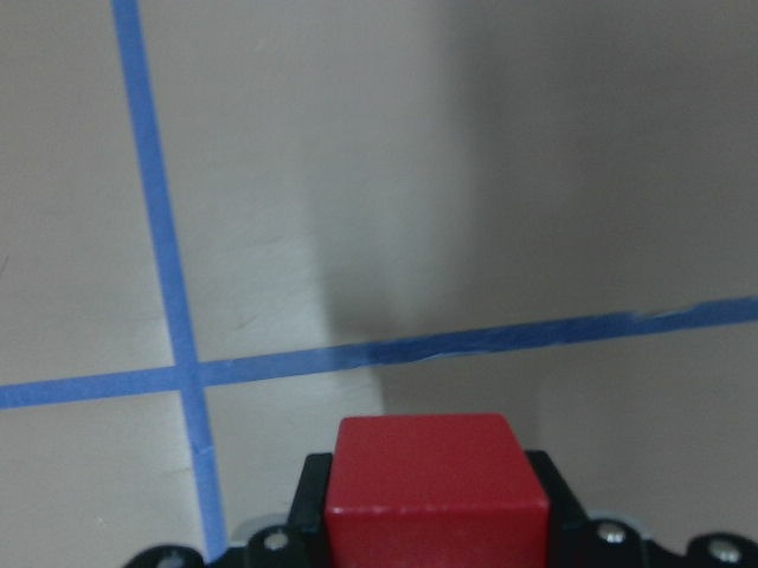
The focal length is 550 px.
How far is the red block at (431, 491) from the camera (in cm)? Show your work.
Physical span ≈ 5.0 cm
Edge pixels: (328, 491), (541, 491)
Span in pixels = 541 - 328 = 213 px
Depth = focal length × physical span / span in pixels = 550 × 5.0 / 213 = 12.9 cm
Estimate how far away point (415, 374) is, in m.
0.231
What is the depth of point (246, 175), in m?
0.223
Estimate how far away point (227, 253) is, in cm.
22.7
